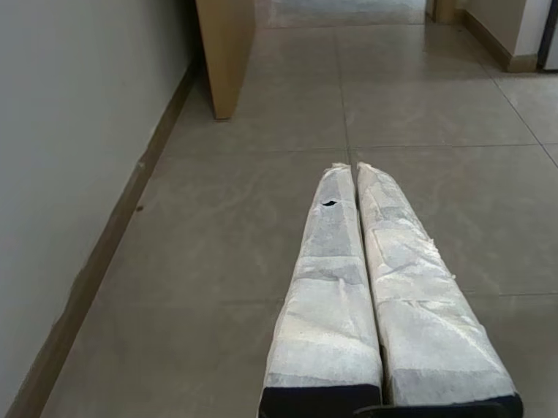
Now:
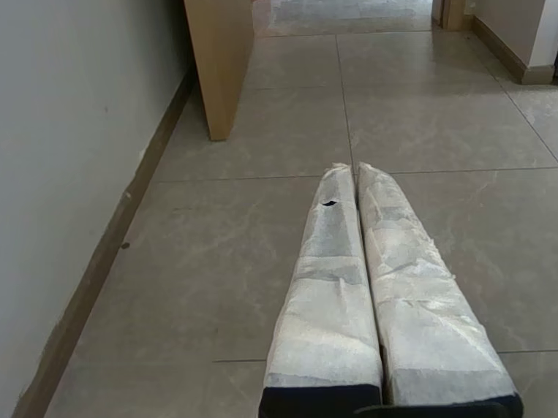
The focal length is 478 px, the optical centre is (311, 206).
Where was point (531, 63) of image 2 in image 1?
[516, 52]
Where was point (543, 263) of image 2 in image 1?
[518, 224]
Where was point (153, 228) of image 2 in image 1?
[164, 194]
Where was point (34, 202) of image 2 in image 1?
[64, 156]
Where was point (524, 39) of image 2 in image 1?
[510, 31]
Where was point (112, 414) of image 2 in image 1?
[131, 343]
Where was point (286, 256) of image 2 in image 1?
[285, 217]
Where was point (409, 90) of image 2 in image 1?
[401, 77]
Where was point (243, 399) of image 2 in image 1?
[248, 332]
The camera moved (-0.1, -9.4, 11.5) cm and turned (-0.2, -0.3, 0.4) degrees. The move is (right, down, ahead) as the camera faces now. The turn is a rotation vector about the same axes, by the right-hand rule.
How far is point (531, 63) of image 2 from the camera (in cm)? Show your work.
Same point in image 1: (516, 52)
Lens distortion: small
With the camera's turn undone = (516, 52) rotated by (0.2, 0.3, -0.4) degrees = (518, 48)
Disparity in y = 48 - 63 = -15 px
Pixels from centre = 48 - 206 = -158 px
Depth = (focal length · move down - pixels from centre · move ahead) / disparity = (478 · (-9.4) - (-158) · 11.5) / (-15) = (-4493.2 - (-1817)) / (-15) = -2676.2 / (-15) = 178.4 cm
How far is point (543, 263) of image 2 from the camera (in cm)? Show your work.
Same point in image 1: (518, 224)
Lens distortion: small
With the camera's turn undone = (518, 224) rotated by (0.2, 0.3, -0.4) degrees = (521, 221)
Disparity in y = 221 - 263 = -42 px
Pixels from centre = 221 - 206 = 15 px
Depth = (focal length · move down - pixels from centre · move ahead) / disparity = (478 · (-9.4) - 15 · 11.5) / (-42) = (-4493.2 - 172.5) / (-42) = -4665.7 / (-42) = 111.1 cm
